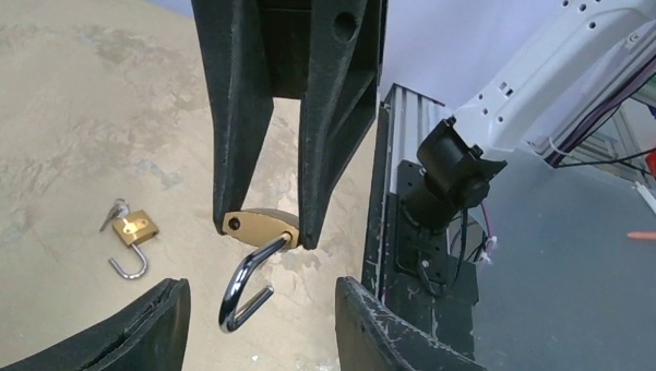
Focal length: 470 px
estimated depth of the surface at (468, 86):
83.6 centimetres
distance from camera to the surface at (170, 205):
51.1 centimetres
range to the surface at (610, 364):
59.0 centimetres
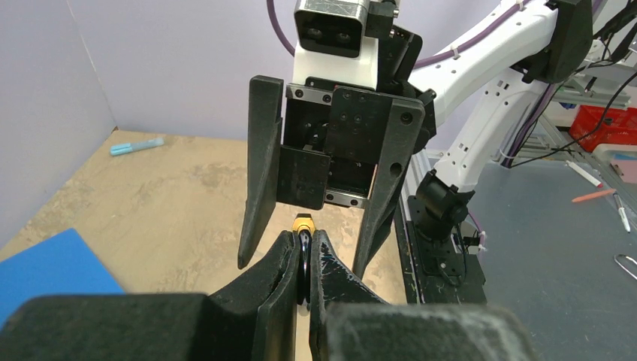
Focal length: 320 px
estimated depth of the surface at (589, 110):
240.5 centimetres
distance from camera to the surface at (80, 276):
51.3 centimetres
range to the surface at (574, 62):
39.4 centimetres
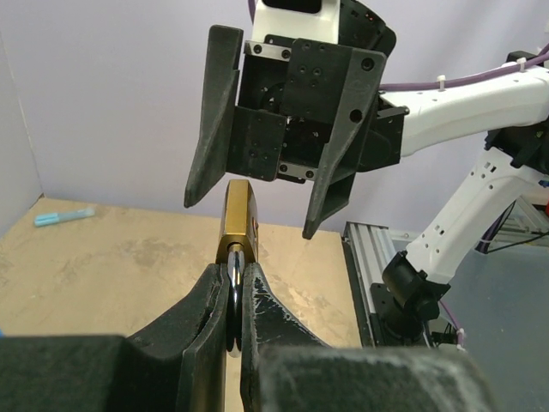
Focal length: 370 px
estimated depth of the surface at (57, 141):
78.7 centimetres
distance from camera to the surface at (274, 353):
3.4 centimetres
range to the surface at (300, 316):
64.5 centimetres
